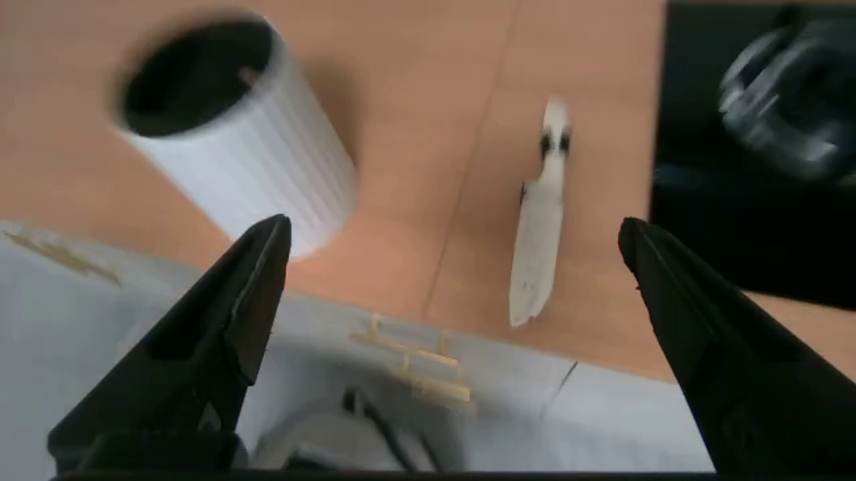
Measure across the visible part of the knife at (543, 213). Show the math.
Physical span ≈ 4.5 cm
Edge pixels: (520, 210), (562, 216)
Apparent span = √((562 − 520)² + (216 − 210)²) = 42 px
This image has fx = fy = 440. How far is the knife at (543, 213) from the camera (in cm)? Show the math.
Depth = focal length × physical span ÷ apparent span = 440 × 4.5 ÷ 42 = 47.1 cm
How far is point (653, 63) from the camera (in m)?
0.567
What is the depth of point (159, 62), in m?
0.386
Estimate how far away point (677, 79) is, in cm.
54.6
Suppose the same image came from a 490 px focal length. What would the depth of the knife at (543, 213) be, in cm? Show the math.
Depth = focal length × physical span ÷ apparent span = 490 × 4.5 ÷ 42 = 52.5 cm
